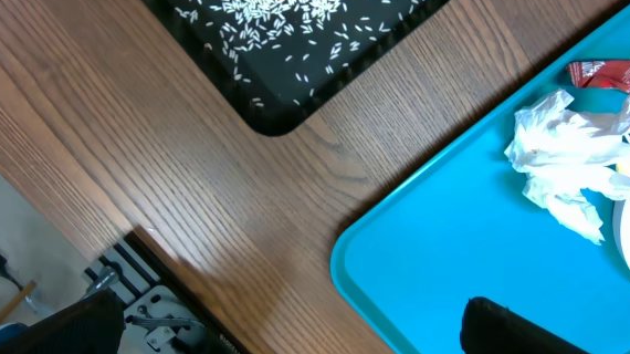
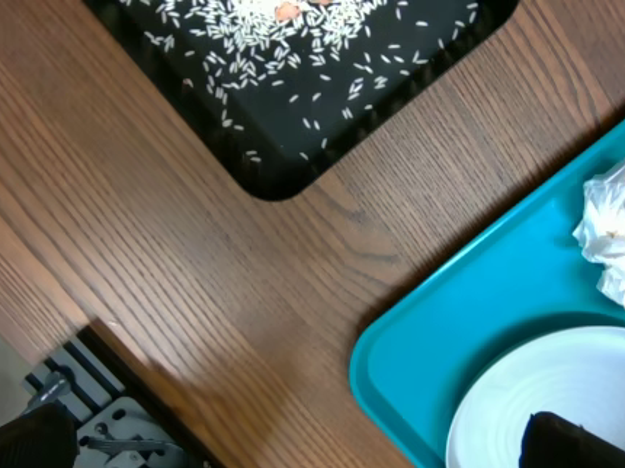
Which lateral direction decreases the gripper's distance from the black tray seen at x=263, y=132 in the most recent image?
left
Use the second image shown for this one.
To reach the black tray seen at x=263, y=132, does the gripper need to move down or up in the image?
up
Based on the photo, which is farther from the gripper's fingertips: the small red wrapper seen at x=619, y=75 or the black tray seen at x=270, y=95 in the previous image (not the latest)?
small red wrapper
